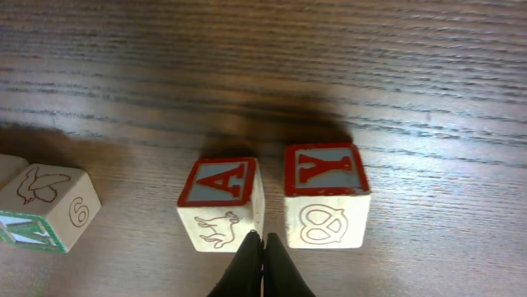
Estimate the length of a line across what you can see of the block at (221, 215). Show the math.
Real span ≈ 4.0 cm
Edges: (221, 158), (221, 252)
Span in pixels = 252 − 158 = 94 px
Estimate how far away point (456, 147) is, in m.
0.11
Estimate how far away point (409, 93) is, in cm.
9.7
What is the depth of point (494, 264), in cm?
15.2
